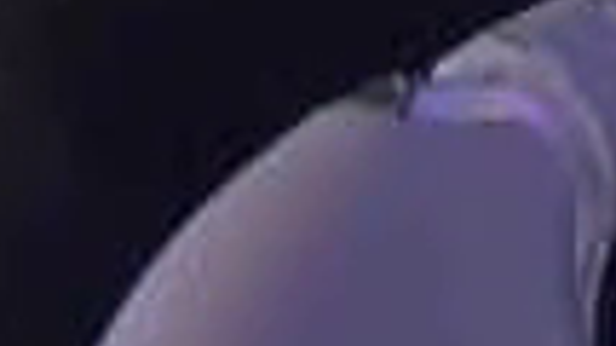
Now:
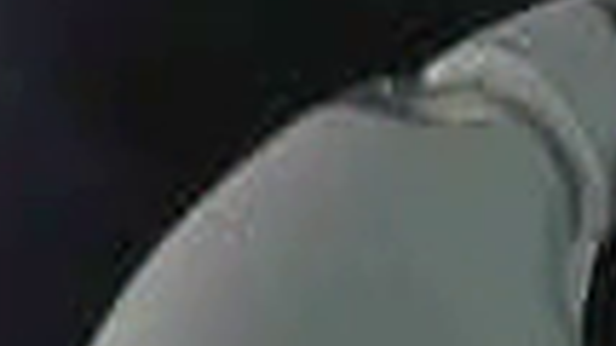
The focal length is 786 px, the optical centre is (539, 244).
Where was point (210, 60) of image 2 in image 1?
[200, 90]
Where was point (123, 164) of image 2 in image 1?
[112, 186]
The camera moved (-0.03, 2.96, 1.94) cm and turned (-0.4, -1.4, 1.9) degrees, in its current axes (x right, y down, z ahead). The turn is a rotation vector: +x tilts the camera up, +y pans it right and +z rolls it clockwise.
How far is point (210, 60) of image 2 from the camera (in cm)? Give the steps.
Match in image 1: (200, 90)
Lens distortion: too large to triangulate
Estimated depth ≈ 79.3 cm
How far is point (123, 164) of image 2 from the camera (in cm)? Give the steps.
Match in image 1: (112, 186)
Lens distortion: too large to triangulate
Estimated depth ≈ 82.4 cm
